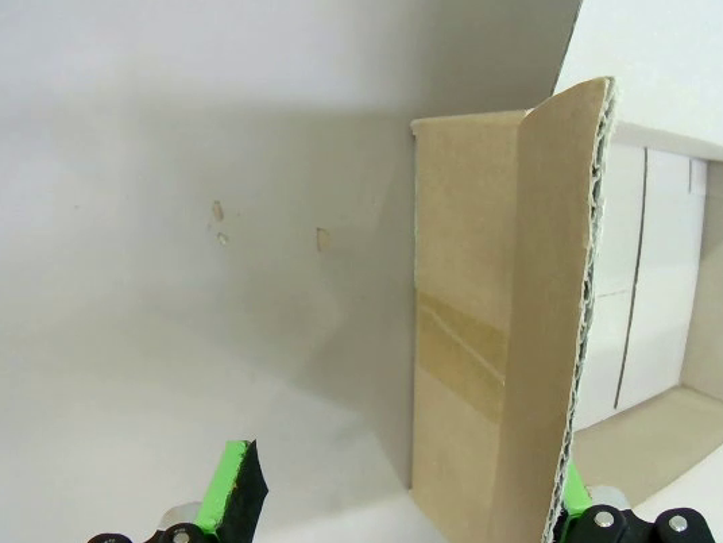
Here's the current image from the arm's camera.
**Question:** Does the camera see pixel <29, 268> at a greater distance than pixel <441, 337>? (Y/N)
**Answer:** N.

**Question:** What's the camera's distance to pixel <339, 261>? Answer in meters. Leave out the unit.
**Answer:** 0.271

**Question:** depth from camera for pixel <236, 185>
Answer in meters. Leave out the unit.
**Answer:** 0.240

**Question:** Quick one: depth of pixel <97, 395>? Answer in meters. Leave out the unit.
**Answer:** 0.228

